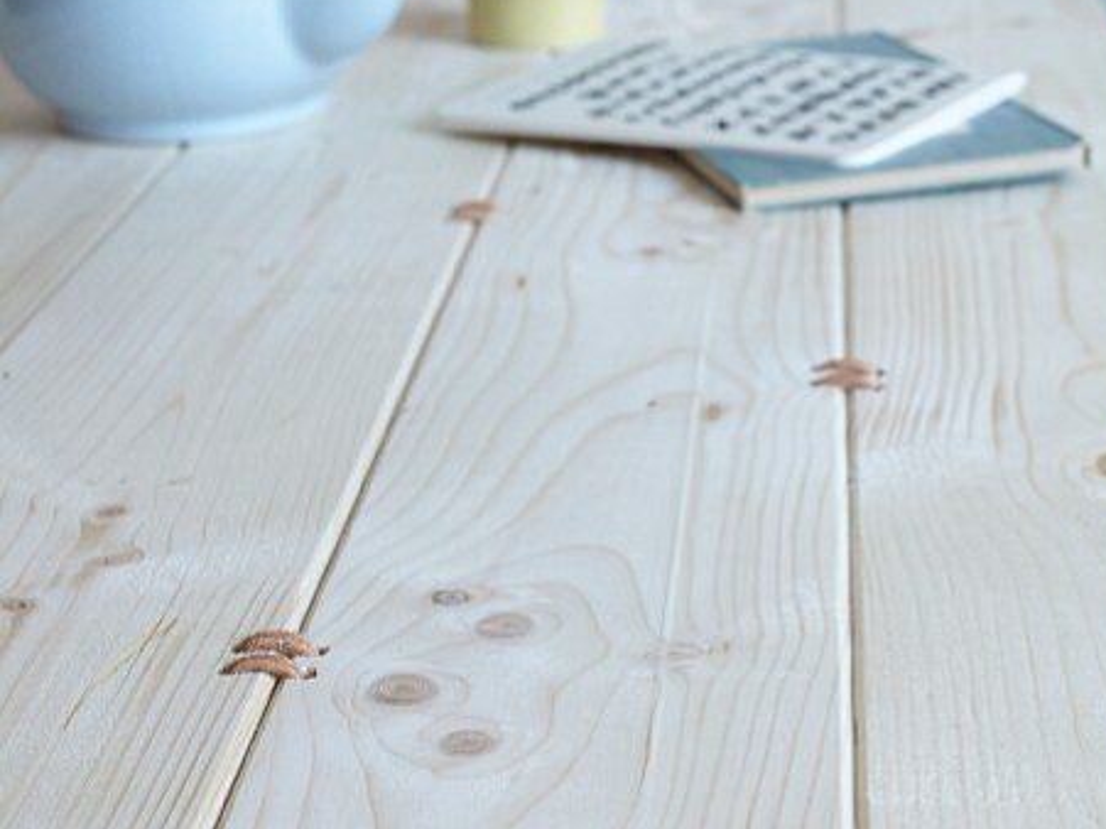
<question>Please tell me the depth of the teal notebook as seen from the camera. Report lengths in metres.</question>
<answer>approx. 1.68 m</answer>
